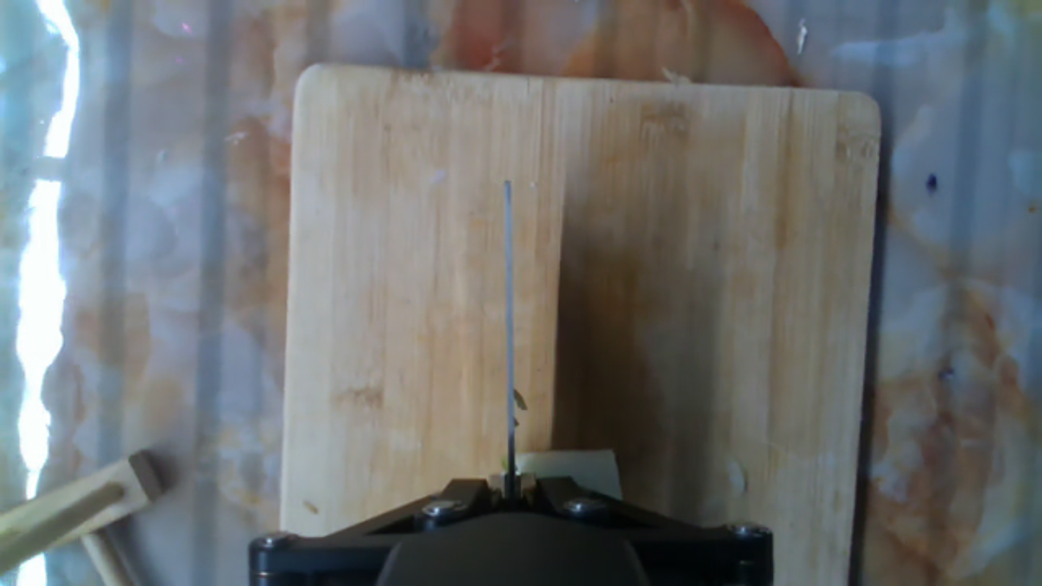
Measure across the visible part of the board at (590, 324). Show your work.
Physical span ≈ 23.4 cm
Opposite edges: (288, 305), (863, 342)
Span in pixels = √((863 - 288)² + (342 - 305)²) = 576 px
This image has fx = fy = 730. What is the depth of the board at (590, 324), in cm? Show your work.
Depth = focal length × physical span / span in pixels = 730 × 23.4 / 576 = 29.7 cm
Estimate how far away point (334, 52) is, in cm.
30.5
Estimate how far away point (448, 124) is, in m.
0.291
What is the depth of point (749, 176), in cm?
29.8
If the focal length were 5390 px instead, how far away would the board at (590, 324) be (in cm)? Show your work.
Depth = focal length × physical span / span in pixels = 5390 × 23.4 / 576 = 219.0 cm
